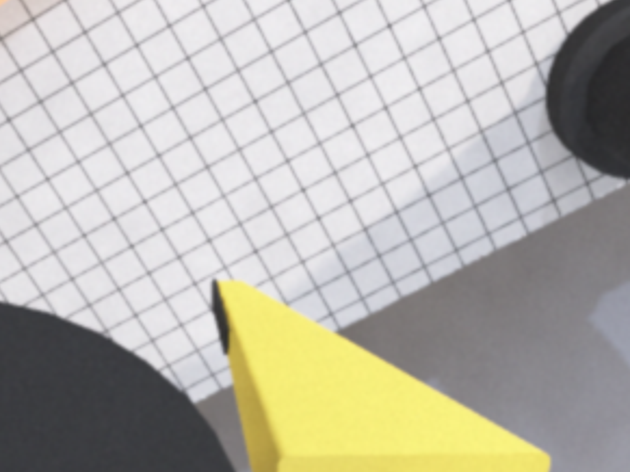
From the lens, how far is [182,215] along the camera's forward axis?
21.30 inches

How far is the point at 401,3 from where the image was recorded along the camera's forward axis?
52.3 cm

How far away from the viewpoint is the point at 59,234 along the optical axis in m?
0.530

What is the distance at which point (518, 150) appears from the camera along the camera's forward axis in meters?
0.567
